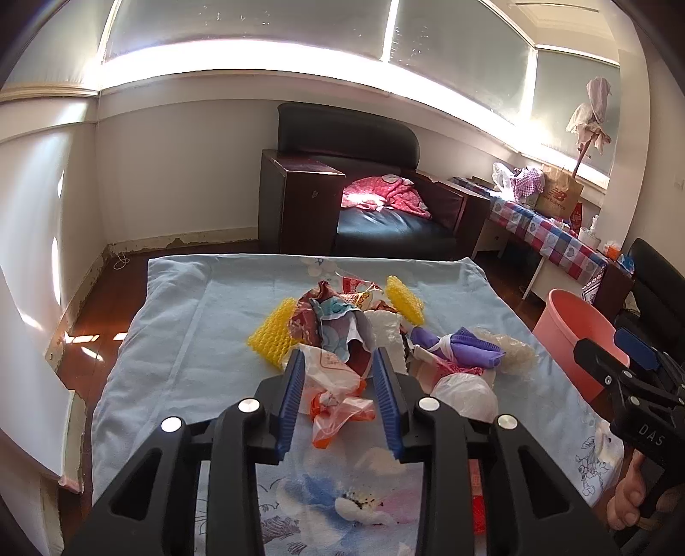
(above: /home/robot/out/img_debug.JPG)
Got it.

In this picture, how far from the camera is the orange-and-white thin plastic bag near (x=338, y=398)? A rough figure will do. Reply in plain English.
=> The camera is 172mm from the orange-and-white thin plastic bag near (x=338, y=398).
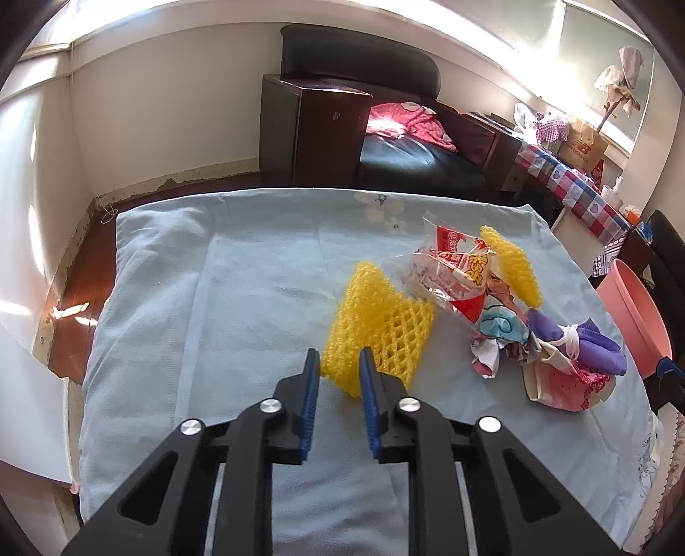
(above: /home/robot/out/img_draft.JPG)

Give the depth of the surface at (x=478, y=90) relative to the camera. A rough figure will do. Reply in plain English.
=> Maybe 1210mm.
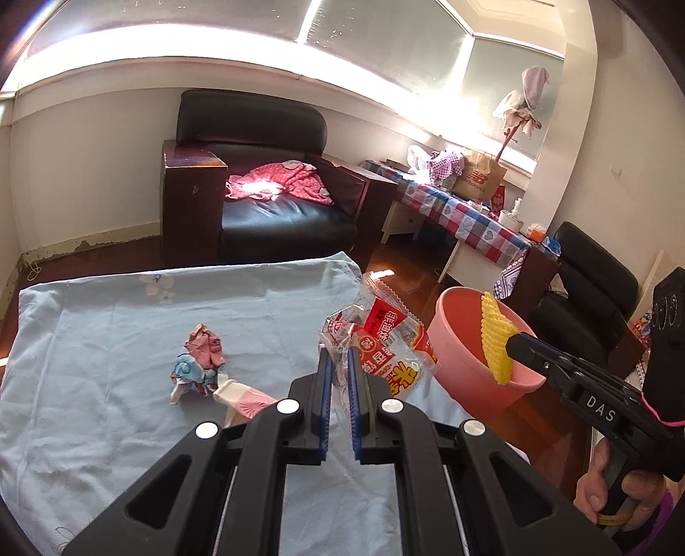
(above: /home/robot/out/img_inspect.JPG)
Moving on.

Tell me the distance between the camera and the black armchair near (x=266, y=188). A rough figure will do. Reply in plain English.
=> That's 1000mm.
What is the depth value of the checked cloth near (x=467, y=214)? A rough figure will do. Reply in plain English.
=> 1347mm, roughly.
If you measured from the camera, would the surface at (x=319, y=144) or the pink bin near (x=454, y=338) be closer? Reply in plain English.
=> the pink bin near (x=454, y=338)
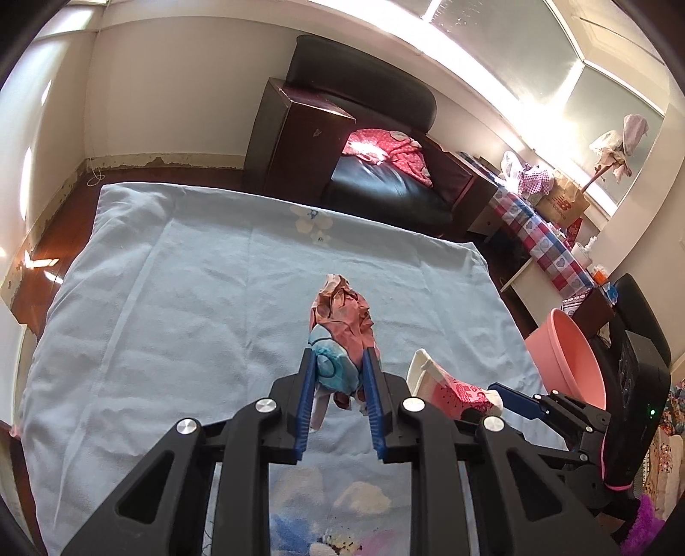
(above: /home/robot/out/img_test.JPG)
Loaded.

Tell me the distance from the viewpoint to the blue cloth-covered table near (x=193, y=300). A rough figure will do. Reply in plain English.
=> Roughly 177mm.
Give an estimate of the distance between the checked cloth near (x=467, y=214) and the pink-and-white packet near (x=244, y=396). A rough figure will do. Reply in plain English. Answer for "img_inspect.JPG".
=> Just about 1502mm.
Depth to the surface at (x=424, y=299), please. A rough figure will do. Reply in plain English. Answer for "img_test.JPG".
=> About 286mm.
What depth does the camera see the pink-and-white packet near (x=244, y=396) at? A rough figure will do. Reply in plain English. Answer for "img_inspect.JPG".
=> Approximately 192mm.
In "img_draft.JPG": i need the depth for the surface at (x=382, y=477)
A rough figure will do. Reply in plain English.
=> I'd estimate 104mm.
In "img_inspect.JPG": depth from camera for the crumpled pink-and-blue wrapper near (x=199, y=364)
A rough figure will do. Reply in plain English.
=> About 194mm from the camera.
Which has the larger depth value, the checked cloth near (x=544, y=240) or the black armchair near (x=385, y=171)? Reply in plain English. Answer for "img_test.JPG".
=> The checked cloth, by depth.
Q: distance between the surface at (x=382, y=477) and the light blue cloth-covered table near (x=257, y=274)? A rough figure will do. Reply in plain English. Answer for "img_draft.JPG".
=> It comes to 147mm.
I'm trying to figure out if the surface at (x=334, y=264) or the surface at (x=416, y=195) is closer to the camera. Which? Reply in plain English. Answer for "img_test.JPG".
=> The surface at (x=334, y=264) is nearer.
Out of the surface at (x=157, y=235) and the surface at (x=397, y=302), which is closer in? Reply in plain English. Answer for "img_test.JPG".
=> Should be the surface at (x=157, y=235).
